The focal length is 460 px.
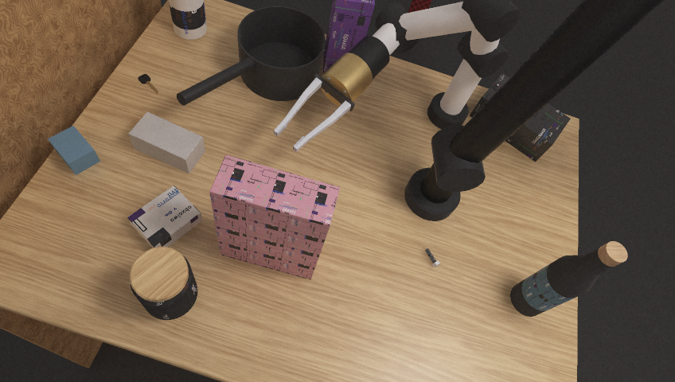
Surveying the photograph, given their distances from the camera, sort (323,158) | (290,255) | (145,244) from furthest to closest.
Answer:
1. (323,158)
2. (145,244)
3. (290,255)

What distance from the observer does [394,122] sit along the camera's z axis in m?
0.95

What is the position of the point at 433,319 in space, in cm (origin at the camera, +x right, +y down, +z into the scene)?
(15.9, 21.4, 75.7)

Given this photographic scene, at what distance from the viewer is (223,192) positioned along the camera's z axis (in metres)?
0.56

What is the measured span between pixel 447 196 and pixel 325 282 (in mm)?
263

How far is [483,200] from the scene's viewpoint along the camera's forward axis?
2.916 feet

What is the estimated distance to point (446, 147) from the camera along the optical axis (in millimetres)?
727

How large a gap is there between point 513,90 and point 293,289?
44.6cm

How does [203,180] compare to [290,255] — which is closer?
[290,255]

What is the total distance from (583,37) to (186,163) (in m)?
0.61

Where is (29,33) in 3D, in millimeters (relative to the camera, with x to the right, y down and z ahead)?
(-501, -257, 741)

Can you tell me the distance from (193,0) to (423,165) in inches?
21.71

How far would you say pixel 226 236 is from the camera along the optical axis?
67.8 cm

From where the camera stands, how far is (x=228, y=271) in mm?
741

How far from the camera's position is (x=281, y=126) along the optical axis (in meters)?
0.74

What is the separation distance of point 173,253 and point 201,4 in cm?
53.9

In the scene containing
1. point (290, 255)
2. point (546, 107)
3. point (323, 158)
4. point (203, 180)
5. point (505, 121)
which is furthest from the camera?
point (546, 107)

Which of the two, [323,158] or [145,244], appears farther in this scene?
[323,158]

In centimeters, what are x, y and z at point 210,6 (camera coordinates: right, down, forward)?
(-28.5, -41.4, 102.4)

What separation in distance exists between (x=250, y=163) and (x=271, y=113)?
13.32 inches

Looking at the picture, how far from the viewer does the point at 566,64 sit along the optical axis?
1.736 feet

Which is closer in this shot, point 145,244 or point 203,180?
point 145,244

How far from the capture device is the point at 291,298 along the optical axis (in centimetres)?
73.7
